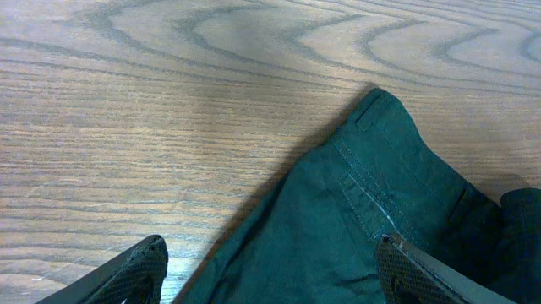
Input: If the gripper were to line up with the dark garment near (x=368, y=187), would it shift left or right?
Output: right
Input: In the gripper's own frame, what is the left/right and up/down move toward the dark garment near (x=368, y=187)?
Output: right: 0.101 m and down: 0.086 m
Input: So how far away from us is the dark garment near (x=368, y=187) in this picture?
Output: 0.286 m
